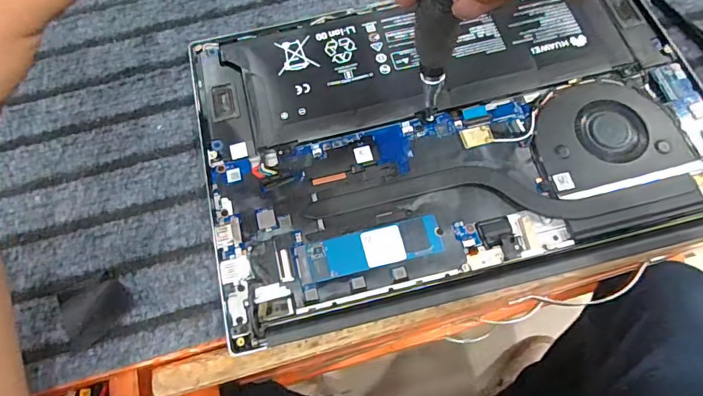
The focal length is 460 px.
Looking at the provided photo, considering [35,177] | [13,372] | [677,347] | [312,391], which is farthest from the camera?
[312,391]

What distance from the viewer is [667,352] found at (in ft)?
1.705

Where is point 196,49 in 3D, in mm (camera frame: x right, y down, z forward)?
(-111, -106, 314)

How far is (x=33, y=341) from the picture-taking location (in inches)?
10.33

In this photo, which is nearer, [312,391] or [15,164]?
[15,164]

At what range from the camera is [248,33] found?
32.0 cm

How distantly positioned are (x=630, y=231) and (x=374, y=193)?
0.485 ft

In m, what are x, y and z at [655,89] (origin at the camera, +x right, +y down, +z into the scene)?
(0.196, -0.071, 0.302)

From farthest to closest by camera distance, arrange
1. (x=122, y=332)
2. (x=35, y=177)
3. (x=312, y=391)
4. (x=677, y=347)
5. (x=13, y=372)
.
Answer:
1. (x=312, y=391)
2. (x=677, y=347)
3. (x=35, y=177)
4. (x=122, y=332)
5. (x=13, y=372)

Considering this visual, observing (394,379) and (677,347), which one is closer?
(677,347)

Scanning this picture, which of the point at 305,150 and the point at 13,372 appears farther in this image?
the point at 305,150

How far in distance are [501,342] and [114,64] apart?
0.952 m

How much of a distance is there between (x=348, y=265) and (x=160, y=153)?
148 millimetres

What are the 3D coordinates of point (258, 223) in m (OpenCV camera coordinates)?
(-0.055, 0.015, 0.270)

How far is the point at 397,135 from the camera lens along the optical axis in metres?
0.291

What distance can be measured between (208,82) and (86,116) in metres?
0.092

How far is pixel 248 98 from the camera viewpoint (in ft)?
0.974

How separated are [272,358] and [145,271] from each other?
0.093 m

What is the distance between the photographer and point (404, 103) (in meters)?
0.297

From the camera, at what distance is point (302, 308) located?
25.6 cm

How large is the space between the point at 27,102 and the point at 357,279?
10.51 inches

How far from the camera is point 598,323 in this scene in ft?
1.946

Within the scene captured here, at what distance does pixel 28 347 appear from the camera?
26.0 centimetres
